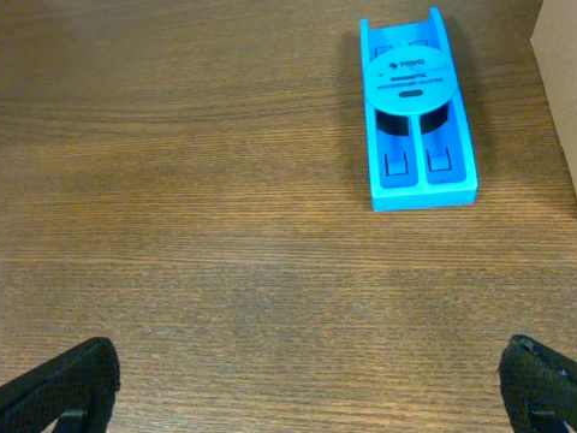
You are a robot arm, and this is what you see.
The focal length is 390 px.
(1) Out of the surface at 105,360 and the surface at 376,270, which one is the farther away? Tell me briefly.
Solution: The surface at 376,270 is further away.
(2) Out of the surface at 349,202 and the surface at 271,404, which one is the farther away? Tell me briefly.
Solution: The surface at 349,202 is further away.
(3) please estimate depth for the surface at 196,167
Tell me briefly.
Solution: 10.3 in, roughly.
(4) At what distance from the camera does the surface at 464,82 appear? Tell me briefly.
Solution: It's roughly 9.4 in from the lens.
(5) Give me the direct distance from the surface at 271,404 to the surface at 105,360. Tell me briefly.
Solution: Close to 4.2 in.
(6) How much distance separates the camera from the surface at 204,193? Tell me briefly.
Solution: Estimated at 9.8 in.
